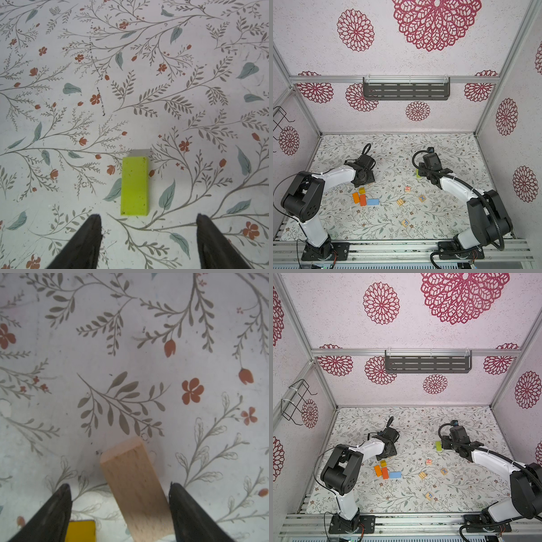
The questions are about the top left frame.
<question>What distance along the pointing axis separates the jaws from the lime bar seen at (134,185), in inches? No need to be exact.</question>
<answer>3 in</answer>
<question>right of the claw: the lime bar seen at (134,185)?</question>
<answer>No</answer>
